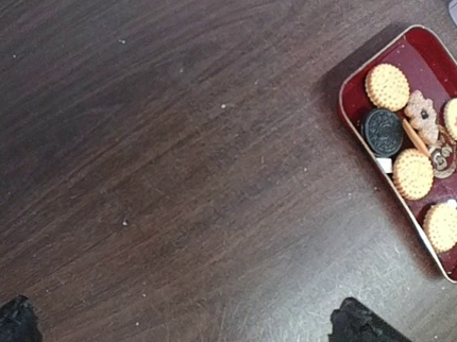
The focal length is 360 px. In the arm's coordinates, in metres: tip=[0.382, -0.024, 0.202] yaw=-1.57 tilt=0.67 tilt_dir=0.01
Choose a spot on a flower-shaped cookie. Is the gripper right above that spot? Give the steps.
Flower-shaped cookie: at (419, 110)
Where the gripper would land: (185, 261)
Offset right in the image ≈ 0.231 m
Offset up in the image ≈ 0.129 m
Image right, in the arm's axes = (cos(yaw), sin(yaw)) = (cos(-1.57), sin(-1.57)) = (0.001, -1.000)
Image up, in the arm's axes = (-sin(yaw), cos(yaw)) = (1.000, 0.001)
Move = offset right · image right + offset up · image up = 0.231 · (0.001, -1.000) + 0.129 · (1.000, 0.001) = (0.129, -0.231) m
Goal = tip + move = (0.382, -0.024) + (0.129, -0.231) = (0.511, -0.255) m
Distance to move = √(0.129² + (-0.231)²) = 0.265 m
Lined up (within 0.02 m)? 0.265 ≥ 0.02, so no
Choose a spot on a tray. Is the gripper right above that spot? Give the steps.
Tray: at (417, 52)
Where the gripper would land: (185, 261)
Offset right in the image ≈ 0.252 m
Offset up in the image ≈ 0.200 m
Image right, in the arm's axes = (cos(yaw), sin(yaw)) = (cos(-1.57), sin(-1.57)) = (0.001, -1.000)
Image up, in the arm's axes = (-sin(yaw), cos(yaw)) = (1.000, 0.001)
Move = offset right · image right + offset up · image up = 0.252 · (0.001, -1.000) + 0.200 · (1.000, 0.001) = (0.200, -0.252) m
Goal = tip + move = (0.382, -0.024) + (0.200, -0.252) = (0.582, -0.276) m
Distance to move = √(0.200² + (-0.252)²) = 0.322 m
Lined up (within 0.02 m)? 0.322 ≥ 0.02, so no
